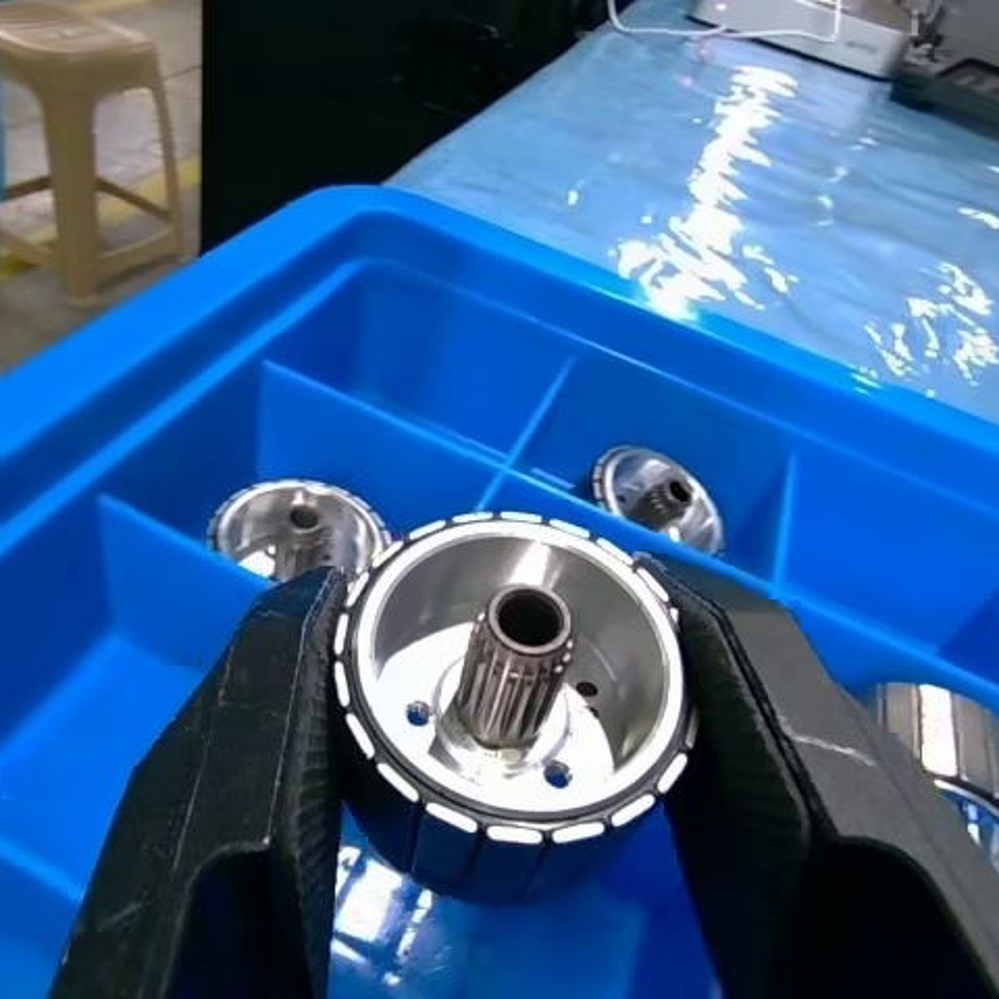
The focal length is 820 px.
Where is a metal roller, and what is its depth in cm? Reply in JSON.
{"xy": [510, 698], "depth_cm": 7.4}
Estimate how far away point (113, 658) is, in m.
0.146
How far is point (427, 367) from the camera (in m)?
0.204
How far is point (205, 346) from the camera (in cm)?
15.6
